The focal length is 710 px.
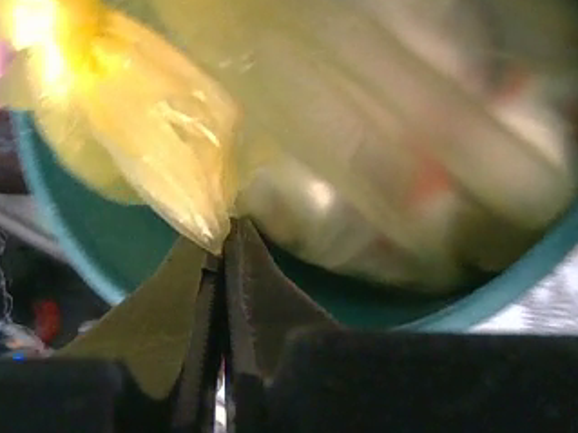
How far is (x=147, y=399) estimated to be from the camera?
0.04 m

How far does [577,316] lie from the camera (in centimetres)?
46.1

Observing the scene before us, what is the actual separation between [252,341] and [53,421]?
0.169 ft

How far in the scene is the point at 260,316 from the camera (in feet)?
0.30

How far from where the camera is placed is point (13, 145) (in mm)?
636

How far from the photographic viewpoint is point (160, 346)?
3.17 inches

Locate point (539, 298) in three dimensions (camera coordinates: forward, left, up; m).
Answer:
(0.471, -0.157, -0.051)

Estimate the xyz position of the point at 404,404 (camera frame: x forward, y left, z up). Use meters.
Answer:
(0.034, -0.005, -0.009)

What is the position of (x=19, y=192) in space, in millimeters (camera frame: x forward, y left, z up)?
(633, 250, 21)

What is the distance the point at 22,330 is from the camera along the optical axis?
53.4cm

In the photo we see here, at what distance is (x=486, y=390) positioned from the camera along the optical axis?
0.04 metres

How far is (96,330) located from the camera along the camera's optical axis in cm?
8.7

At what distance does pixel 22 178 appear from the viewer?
2.065ft
